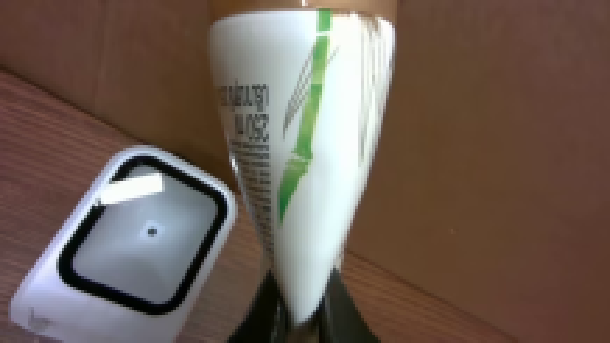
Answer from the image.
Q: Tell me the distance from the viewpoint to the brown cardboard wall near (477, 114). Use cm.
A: Roughly 20.8 cm.
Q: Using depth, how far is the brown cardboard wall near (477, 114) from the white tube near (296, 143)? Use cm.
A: Roughly 18.7 cm.
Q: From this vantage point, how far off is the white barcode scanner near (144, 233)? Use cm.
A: Roughly 18.9 cm.
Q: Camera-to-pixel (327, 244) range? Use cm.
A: Roughly 7.4 cm.
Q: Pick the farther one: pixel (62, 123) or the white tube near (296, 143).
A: Pixel (62, 123).
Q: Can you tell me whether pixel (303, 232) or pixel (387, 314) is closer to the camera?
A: Pixel (303, 232).
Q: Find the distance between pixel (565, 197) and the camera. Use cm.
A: Roughly 24.3 cm.
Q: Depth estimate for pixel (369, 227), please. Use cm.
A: Roughly 32.6 cm.
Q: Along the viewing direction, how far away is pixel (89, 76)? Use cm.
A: Roughly 25.2 cm.
